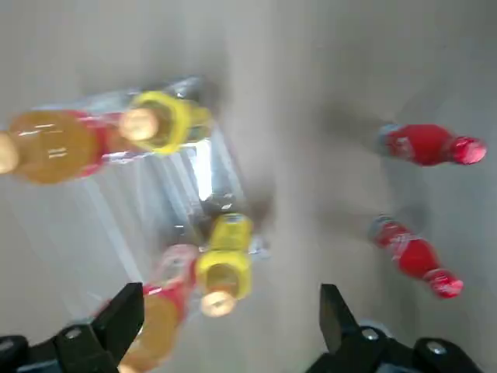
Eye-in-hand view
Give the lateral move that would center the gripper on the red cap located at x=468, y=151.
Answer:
22.5 centimeters right.
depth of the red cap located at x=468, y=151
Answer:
29.9 centimeters.
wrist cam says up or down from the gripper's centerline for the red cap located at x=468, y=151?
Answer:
Up.
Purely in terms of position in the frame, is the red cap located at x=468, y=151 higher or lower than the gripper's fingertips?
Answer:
Higher.
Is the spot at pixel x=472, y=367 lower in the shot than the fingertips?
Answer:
Yes.
